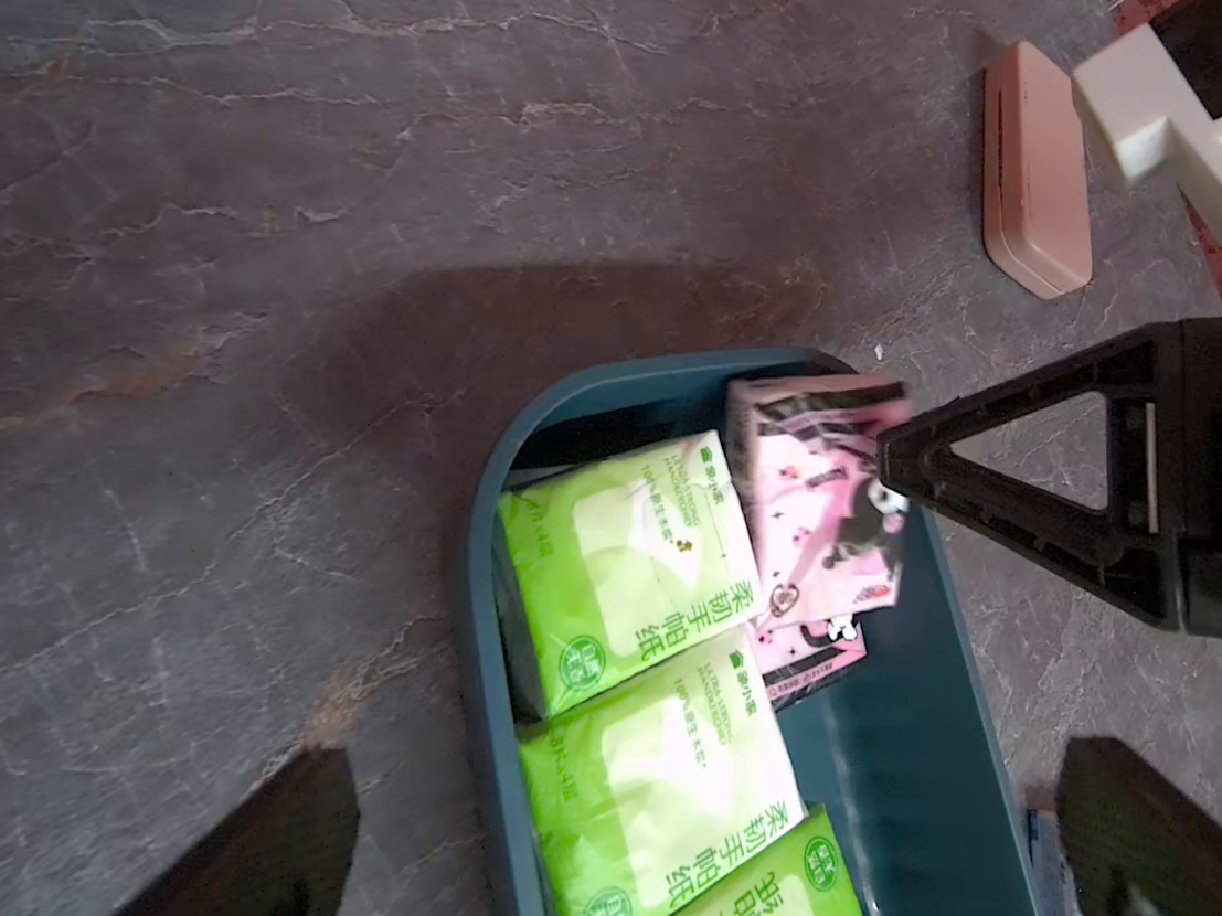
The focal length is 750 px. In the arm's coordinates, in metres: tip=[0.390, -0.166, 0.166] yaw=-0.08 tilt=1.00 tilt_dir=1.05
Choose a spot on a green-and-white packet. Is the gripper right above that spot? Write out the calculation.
Green-and-white packet: pixel (662, 789)
Going straight down, the gripper lands at: (485, 745)
Gap right in the image ≈ 0.049 m
Gap up in the image ≈ -0.011 m
Image right, in the arm's axes = (cos(yaw), sin(yaw)) = (cos(-0.08), sin(-0.08)) = (0.997, -0.080)
Image up, in the arm's axes = (-sin(yaw), cos(yaw)) = (0.080, 0.997)
Move = gap right · image right + gap up · image up = 0.049 · (0.997, -0.080) + (-0.011) · (0.080, 0.997) = (0.048, -0.015) m
Target = tip + move = (0.390, -0.166) + (0.048, -0.015) = (0.438, -0.181) m
Distance to move = √(0.048² + (-0.015)²) = 0.050 m
Lined up (within 0.02 m)? 0.050 ≥ 0.02, so no
